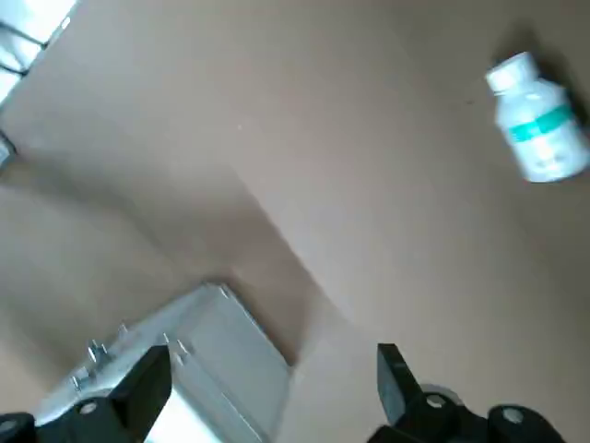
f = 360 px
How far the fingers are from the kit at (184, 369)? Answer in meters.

0.190 m

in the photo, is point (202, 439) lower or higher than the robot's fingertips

lower

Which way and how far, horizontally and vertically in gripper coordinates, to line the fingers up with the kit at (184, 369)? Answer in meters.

left 0.088 m and down 0.089 m

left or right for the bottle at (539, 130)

right

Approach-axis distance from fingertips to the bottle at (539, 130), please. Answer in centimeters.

13.6 cm

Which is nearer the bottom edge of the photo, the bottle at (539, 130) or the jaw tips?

the jaw tips

